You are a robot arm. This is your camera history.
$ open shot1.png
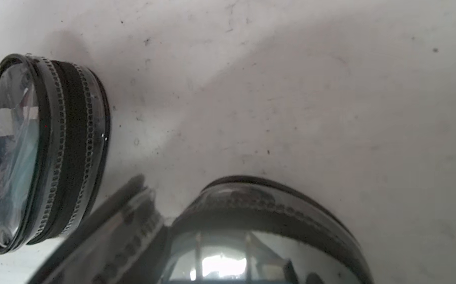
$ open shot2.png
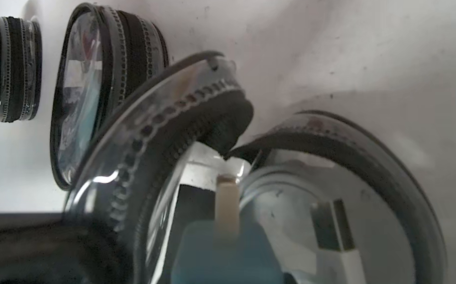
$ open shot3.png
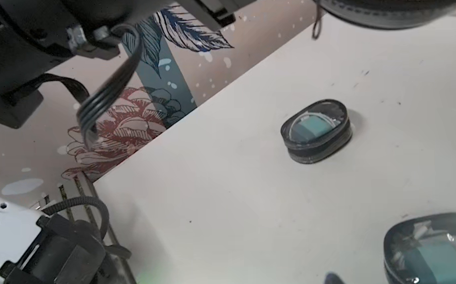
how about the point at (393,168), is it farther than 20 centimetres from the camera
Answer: yes
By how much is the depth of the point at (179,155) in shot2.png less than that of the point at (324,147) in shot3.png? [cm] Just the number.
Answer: 41.0
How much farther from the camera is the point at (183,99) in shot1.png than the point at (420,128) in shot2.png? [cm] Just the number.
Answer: 5.6
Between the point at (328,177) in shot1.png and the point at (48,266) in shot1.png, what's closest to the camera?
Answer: point at (48,266) in shot1.png
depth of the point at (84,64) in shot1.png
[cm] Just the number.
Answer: 19.6
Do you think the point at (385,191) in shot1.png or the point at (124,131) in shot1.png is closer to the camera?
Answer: point at (385,191) in shot1.png
